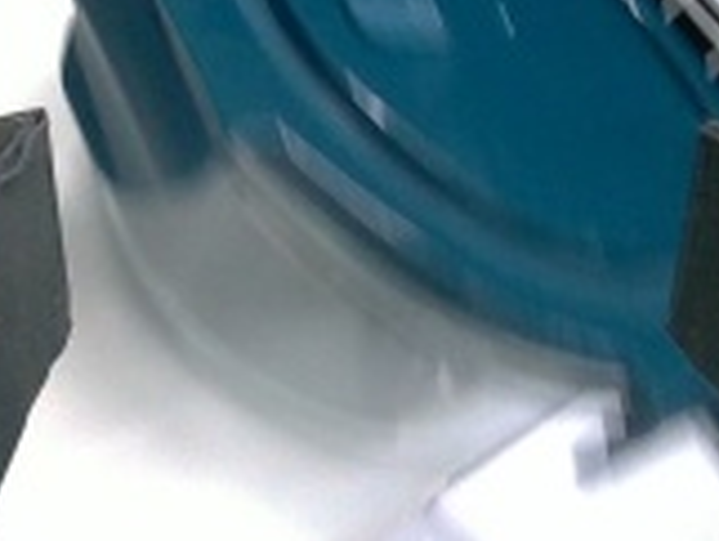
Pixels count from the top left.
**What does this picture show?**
It is a blurry close-up of a smooth blue plastic object with a pale, see-through grey part along its lower left edge, between two dark gripper fingers.

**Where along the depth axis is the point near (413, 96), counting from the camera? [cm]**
15.7

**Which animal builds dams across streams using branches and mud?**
Beavers build dams across streams.

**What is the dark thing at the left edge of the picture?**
It looks like one of the gripper's fingers.

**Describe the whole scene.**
A glossy blue object with curved ridges fills the upper part of the view, and a pale grey translucent section curves along its lower left side. Dark gripper fingers show at the left and right edges, and the background is bright white. The picture is quite blurry.

